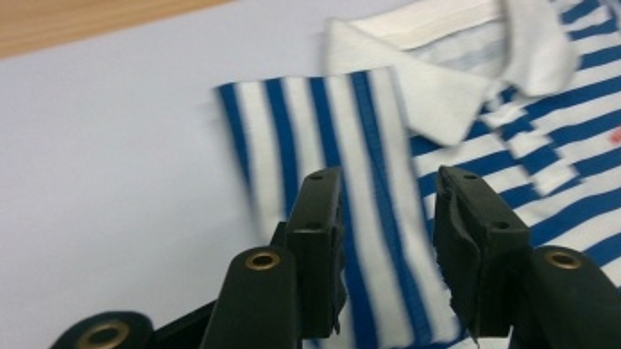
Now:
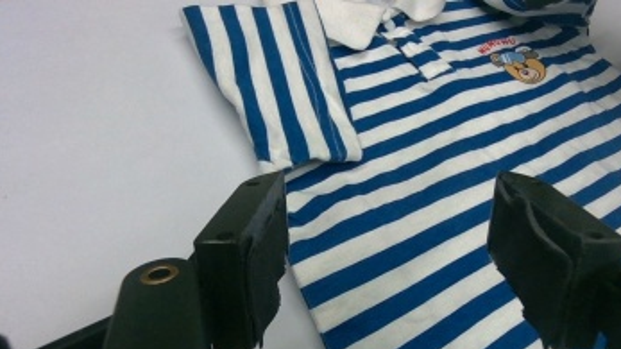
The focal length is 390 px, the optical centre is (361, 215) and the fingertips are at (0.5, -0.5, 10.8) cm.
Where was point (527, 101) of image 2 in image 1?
out of view
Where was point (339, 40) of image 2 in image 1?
[423, 129]
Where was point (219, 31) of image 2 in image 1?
[262, 112]
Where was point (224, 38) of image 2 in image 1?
[268, 120]
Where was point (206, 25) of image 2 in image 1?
[246, 105]
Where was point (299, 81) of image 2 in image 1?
[365, 196]
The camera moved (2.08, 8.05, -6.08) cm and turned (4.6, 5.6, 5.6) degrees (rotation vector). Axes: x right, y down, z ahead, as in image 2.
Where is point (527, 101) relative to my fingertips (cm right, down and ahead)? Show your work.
Same point in image 1: out of view, so can't triangulate
Depth ≈ 24.7 cm
Right of the camera = (x − centre x) × depth / focal length = (527 − 361) × 24.7 / 390 = 10.5 cm
Down from the camera = (y − centre y) × depth / focal length = (101 − 215) × 24.7 / 390 = -7.2 cm
Offset = (right, down, depth) − fingertips = (10.5, -7.2, 24.7) − (0.5, -0.5, 10.8) = (10.0, -6.7, 13.9) cm
If I closed now, would that point be between the fingertips? no
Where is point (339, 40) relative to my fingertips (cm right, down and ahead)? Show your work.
Same point in image 1: (423, 129)
Lens distortion: small
Without the rotation = (423, 129) rotated by (-4.6, -5.6, -5.6) degrees = (377, 158)
Shift in y = 158 − 40 = 118 px
Pixels from centre = 158 − 215 = -57 px
Depth = (focal length × move down − pixels from centre × move ahead) / shift = (390 × 8.05 − (-57) × (-6.08)) / 118 = (3139.5 − 346.56) / 118 = 2792.94 / 118 = 23.7 cm
Right of the camera = (x − centre x) × depth / focal length = (339 − 361) × 23.7 / 390 = -1.3 cm
Down from the camera = (y − centre y) × depth / focal length = (40 − 215) × 23.7 / 390 = -10.6 cm
Offset = (right, down, depth) − fingertips = (-1.3, -10.6, 23.7) − (0.5, -0.5, 10.8) = (-1.8, -10.1, 12.9) cm
If I closed now, would that point be between the fingertips? no
